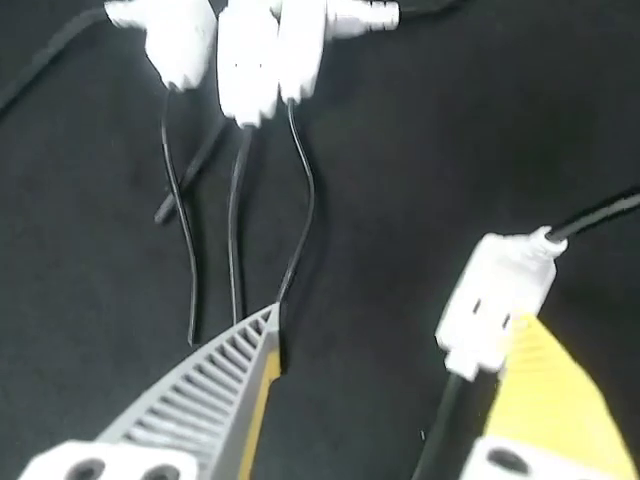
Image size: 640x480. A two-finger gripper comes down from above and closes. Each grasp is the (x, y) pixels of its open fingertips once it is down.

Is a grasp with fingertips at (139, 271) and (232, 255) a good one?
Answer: No

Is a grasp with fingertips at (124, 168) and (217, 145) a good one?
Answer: Yes

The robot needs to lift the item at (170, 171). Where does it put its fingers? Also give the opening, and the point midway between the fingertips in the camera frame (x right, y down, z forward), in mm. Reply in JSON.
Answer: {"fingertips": [[145, 167], [198, 154]], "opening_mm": 26, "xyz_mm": [-65, -35, 215]}

